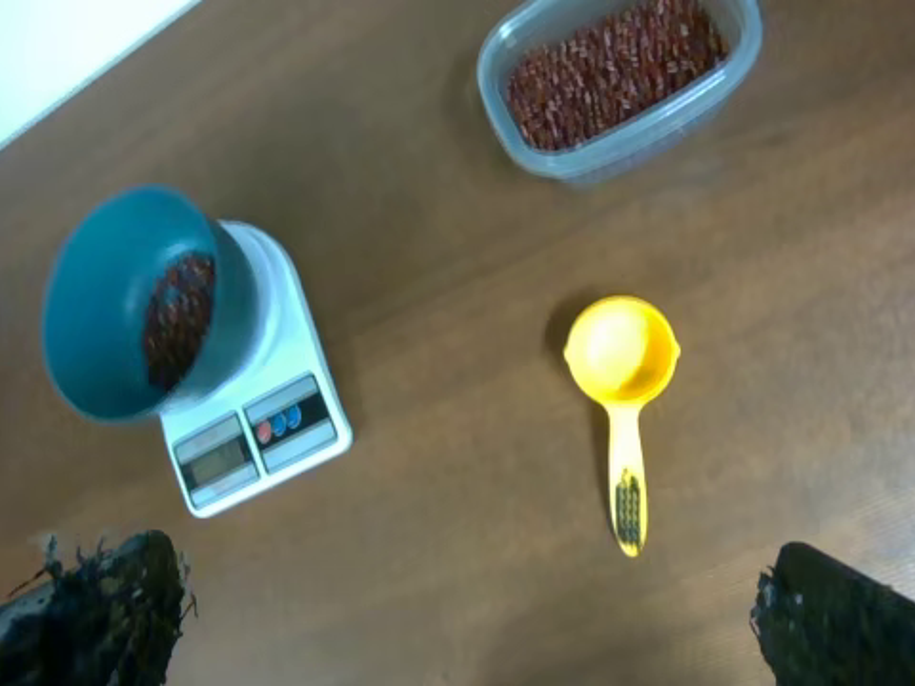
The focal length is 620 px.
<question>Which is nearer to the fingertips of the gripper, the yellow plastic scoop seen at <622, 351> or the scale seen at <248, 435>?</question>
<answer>The yellow plastic scoop.</answer>
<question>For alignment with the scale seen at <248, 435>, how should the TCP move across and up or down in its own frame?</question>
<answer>Left by 17.9 cm, down by 19.1 cm.</answer>
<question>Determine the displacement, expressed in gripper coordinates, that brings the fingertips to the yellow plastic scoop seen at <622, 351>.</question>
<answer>Right by 8.8 cm, down by 9.5 cm, forward by 27.9 cm.</answer>
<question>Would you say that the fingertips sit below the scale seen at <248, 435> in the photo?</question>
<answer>Yes.</answer>
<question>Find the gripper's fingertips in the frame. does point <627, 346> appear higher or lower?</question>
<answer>Higher.</answer>
